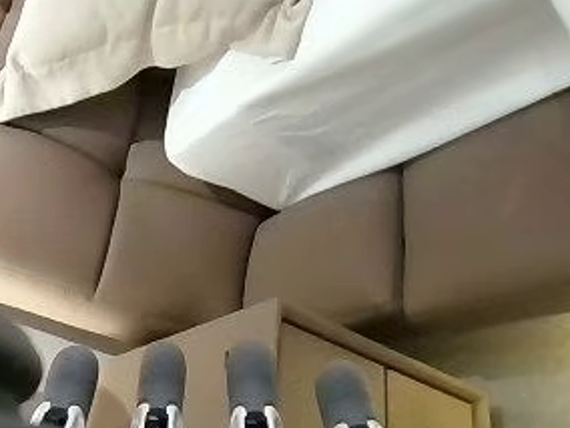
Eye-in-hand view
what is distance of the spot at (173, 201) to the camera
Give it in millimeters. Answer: About 810 mm.
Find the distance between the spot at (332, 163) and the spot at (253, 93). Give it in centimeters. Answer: About 13.1 cm.
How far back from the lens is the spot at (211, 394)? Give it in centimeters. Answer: About 55.4 cm.
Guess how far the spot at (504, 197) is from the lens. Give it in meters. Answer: About 0.602 m.
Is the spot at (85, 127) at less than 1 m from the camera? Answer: Yes.
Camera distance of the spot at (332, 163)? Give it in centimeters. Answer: About 74.1 cm.
